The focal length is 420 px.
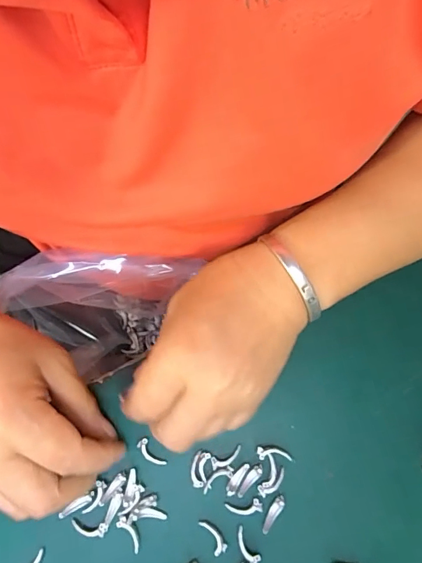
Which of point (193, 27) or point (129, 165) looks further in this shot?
point (129, 165)

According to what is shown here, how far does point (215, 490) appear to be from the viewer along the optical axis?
0.808 feet

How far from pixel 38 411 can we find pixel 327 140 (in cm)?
18.9

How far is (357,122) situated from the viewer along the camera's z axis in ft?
0.602

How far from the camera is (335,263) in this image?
0.222 metres

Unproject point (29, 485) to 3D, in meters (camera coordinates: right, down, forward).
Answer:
(-0.088, 0.099, 0.204)

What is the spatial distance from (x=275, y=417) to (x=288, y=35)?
205 mm

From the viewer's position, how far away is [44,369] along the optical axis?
0.228 metres

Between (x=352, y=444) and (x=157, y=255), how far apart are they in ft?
0.556

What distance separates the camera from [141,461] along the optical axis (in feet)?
0.818

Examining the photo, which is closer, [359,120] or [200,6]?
[200,6]

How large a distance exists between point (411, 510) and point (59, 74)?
0.947ft

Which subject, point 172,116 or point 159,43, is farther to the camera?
point 172,116

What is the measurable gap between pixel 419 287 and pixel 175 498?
20.8 centimetres

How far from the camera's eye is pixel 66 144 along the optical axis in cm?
19.3

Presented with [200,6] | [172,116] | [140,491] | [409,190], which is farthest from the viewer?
[140,491]

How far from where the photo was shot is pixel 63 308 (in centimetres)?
34.7

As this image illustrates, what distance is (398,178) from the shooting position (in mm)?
223

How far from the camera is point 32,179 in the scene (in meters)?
0.202

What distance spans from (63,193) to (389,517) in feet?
0.829

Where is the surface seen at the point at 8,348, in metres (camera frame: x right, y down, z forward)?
(-0.105, 0.035, 0.217)

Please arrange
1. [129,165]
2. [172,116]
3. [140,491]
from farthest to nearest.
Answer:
[140,491] → [129,165] → [172,116]

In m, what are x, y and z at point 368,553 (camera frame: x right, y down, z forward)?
(0.088, 0.152, 0.235)
